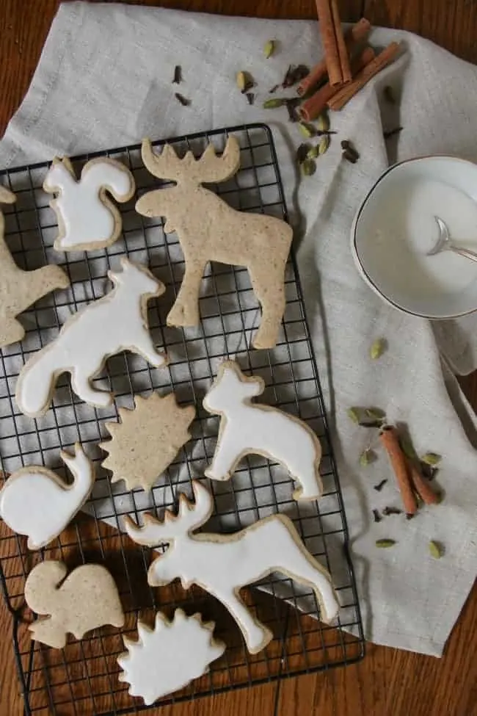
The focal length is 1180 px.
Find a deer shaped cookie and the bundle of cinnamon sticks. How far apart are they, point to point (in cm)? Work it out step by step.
Deer shaped cookie: pixel (230, 559), depth: about 84.4 cm
Bundle of cinnamon sticks: pixel (340, 63), depth: about 83.4 cm
Difference across the image: about 35.9 cm
Depth difference = 84.4 - 83.4 = 1.0 cm
Distance = sqrt(difference across the image^2 + depth difference^2) = sqrt(35.9^2 + 1.0^2) = 35.9 cm
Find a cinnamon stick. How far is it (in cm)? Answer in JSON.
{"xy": [399, 467], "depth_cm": 86.0}
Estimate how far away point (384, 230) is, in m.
0.823
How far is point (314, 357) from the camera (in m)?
0.858
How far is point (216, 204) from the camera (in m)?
0.831
